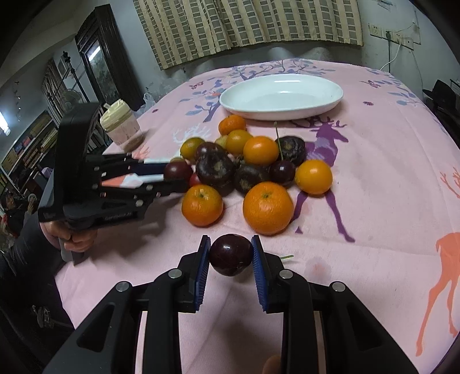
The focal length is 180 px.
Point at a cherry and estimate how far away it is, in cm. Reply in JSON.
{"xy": [230, 254], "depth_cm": 10.6}
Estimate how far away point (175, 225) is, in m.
0.194
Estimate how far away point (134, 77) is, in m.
1.213
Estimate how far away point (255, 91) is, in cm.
37.9
